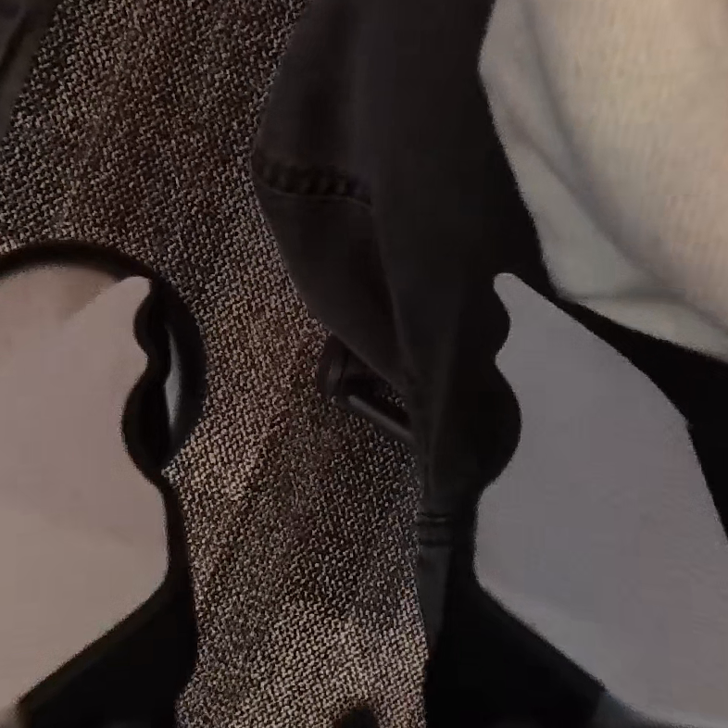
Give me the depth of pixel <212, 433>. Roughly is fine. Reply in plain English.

29 inches.

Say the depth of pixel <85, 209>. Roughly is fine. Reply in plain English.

It's roughly 27 inches from the lens.

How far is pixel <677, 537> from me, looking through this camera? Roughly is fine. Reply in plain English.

3 inches or so.

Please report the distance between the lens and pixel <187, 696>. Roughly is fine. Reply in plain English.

30 inches, roughly.

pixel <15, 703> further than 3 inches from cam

no

